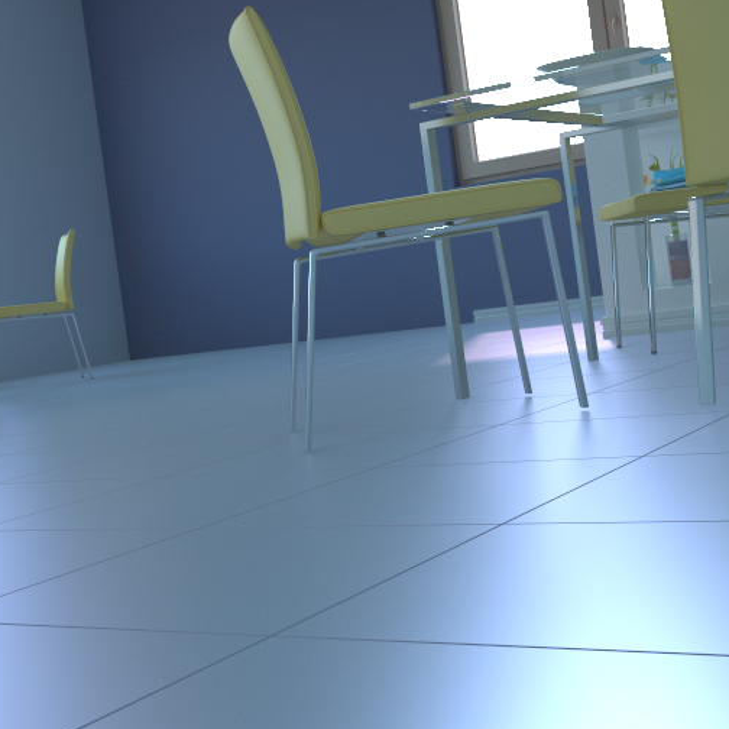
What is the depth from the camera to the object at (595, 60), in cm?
243.3
